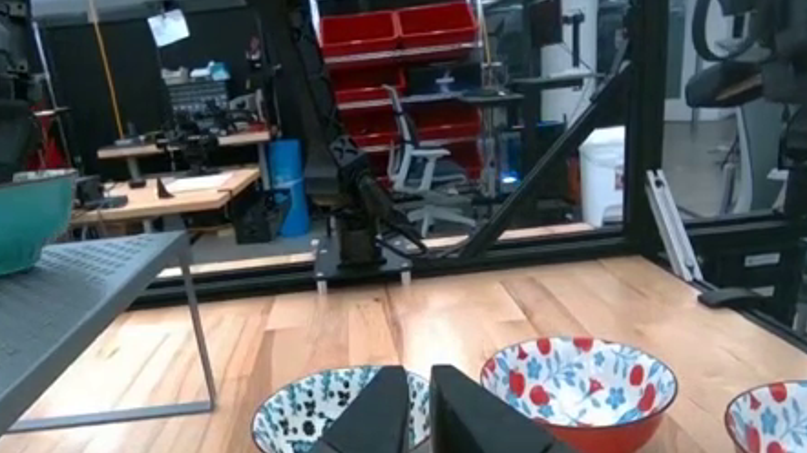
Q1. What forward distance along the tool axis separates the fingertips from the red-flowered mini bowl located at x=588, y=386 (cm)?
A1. 28.1 centimeters

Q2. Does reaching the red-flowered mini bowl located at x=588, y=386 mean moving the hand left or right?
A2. right

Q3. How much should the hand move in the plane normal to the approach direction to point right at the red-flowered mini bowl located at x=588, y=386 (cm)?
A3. right 14.8 centimeters and down 15.2 centimeters

